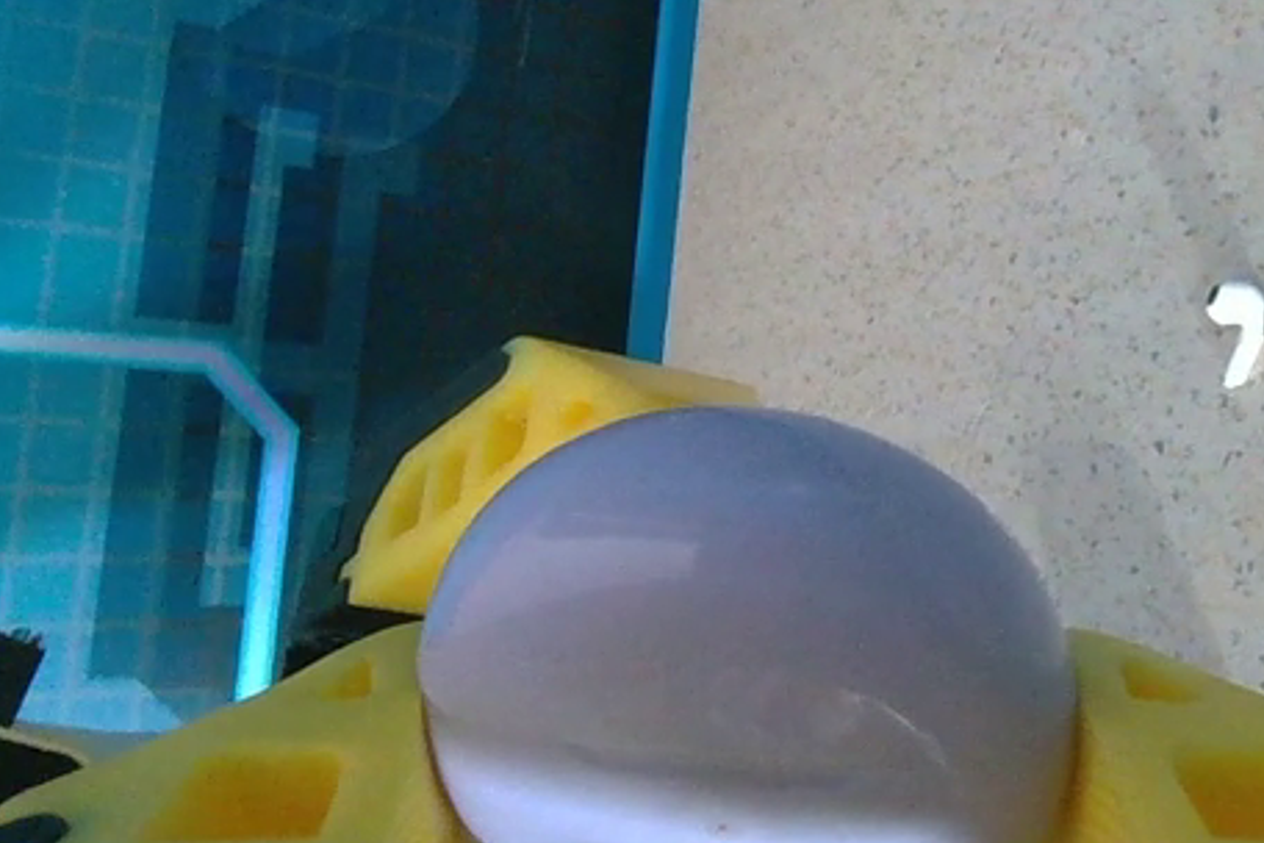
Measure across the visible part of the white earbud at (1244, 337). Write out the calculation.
Real size ≈ 2.8 cm
Endpoints: (1231, 280), (1252, 372)
Size in pixels = √((1252 - 1231)² + (372 - 280)²) = 94 px
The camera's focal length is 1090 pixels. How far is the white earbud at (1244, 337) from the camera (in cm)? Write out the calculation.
Depth = focal length · real size / size in pixels = 1090 · 2.8 / 94 = 32.5 cm
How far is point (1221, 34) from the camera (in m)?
0.339
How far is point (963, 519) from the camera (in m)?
0.076
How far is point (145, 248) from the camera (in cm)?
61.9
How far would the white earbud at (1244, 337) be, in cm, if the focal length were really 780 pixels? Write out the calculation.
Depth = focal length · real size / size in pixels = 780 · 2.8 / 94 = 23.2 cm
